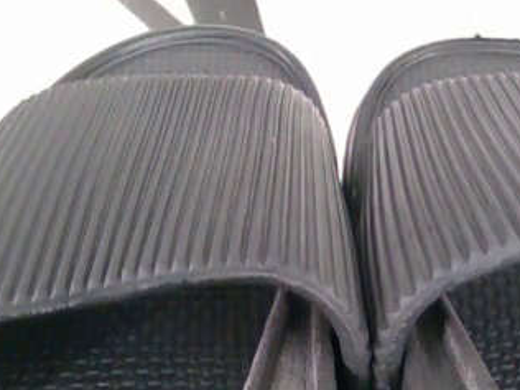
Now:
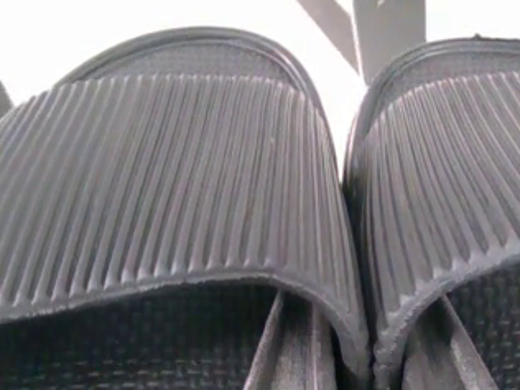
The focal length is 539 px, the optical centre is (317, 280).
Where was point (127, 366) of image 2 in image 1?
moved
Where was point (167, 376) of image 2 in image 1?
moved
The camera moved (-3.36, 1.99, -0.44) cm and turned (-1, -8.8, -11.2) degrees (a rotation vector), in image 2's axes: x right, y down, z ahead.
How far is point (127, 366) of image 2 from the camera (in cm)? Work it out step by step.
Match in image 1: it moved, so can't triangulate
Estimated depth ≈ 10.8 cm
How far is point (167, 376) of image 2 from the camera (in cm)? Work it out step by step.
Match in image 1: it moved, so can't triangulate
Estimated depth ≈ 10.7 cm
